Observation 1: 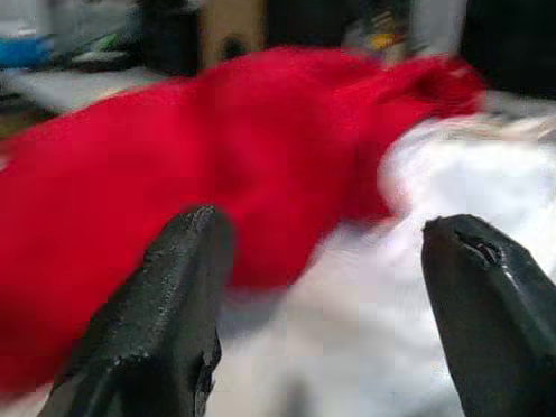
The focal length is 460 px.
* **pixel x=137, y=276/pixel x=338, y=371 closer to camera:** Pixel x=137, y=276.
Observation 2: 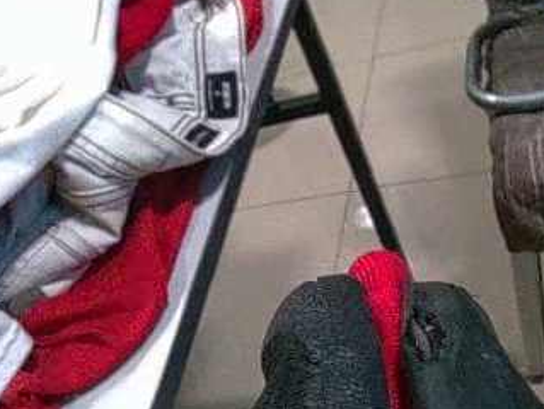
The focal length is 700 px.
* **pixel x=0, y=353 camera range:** 14.1in.
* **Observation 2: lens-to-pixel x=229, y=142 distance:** 17.4in.
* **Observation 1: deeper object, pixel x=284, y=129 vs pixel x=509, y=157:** Pixel x=509, y=157.
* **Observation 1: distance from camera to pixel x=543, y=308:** 2.6in.
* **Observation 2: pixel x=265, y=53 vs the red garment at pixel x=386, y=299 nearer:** The red garment at pixel x=386, y=299.
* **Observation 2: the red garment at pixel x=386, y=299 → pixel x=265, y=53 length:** 18.8in.
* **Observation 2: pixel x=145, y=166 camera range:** 15.8in.
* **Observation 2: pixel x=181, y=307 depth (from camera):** 14.5in.
